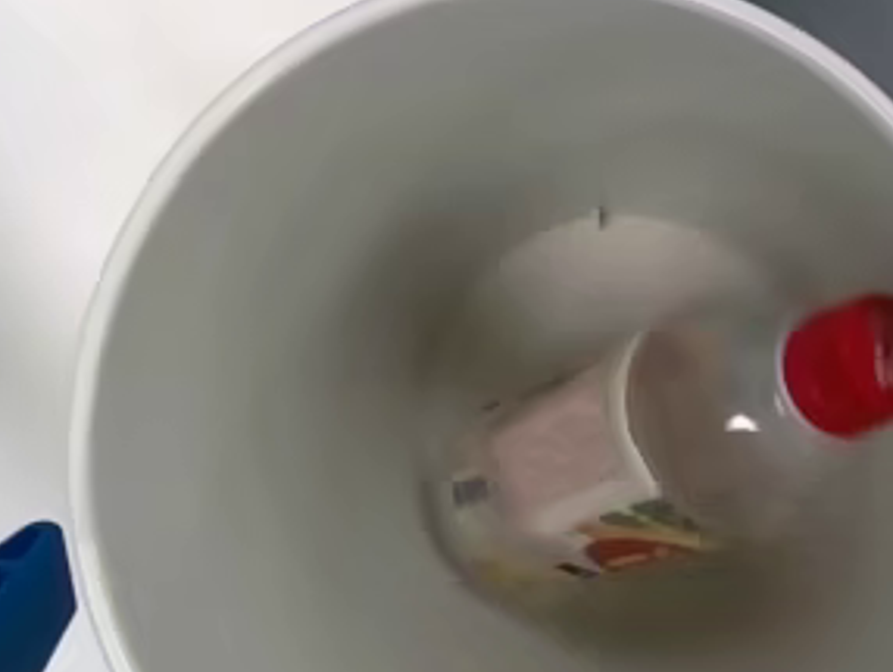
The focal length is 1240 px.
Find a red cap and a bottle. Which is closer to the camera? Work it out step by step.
Red cap: at (878, 357), depth: about 27.5 cm
Bottle: at (675, 442), depth: about 33.6 cm
Comparison: 27.5 < 33.6
Answer: red cap
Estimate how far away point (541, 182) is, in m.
0.43
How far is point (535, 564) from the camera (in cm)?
40.0
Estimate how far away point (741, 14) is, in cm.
26.6
